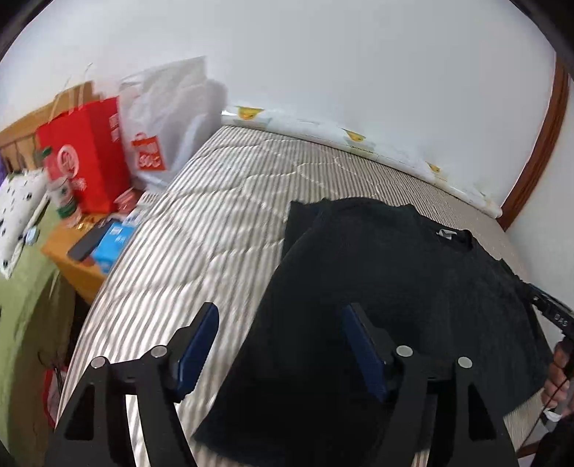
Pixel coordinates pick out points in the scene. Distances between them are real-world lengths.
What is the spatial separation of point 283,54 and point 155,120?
0.308 m

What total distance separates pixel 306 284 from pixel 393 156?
1.416 feet

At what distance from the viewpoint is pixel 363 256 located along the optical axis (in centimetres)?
23.7

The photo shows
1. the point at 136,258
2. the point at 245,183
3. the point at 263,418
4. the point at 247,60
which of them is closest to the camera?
the point at 263,418

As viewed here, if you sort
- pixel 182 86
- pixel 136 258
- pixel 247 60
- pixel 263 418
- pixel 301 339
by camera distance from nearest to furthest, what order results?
pixel 263 418 < pixel 301 339 < pixel 136 258 < pixel 182 86 < pixel 247 60

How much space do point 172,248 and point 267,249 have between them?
0.099 meters

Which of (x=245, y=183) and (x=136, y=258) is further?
(x=245, y=183)

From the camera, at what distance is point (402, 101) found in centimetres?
42.3

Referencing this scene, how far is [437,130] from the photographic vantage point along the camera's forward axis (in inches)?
17.76

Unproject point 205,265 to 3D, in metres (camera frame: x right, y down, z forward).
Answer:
(-0.077, 0.030, 0.204)

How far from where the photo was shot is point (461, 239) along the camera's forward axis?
0.323 metres

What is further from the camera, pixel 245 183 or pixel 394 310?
pixel 245 183

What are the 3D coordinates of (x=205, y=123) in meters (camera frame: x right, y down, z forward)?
(-0.181, -0.249, 0.441)

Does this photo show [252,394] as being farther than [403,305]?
No

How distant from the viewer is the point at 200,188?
0.283 m

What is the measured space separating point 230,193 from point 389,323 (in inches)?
9.47

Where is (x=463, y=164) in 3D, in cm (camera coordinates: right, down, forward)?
(52.5, -21.3, 49.4)

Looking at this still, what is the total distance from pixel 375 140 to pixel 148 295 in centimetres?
54.4

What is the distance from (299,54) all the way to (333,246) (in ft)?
1.430

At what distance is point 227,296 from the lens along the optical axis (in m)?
0.186

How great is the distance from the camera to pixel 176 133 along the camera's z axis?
1.344 ft

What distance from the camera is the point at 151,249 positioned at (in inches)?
7.88

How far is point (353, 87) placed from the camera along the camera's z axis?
0.422 meters
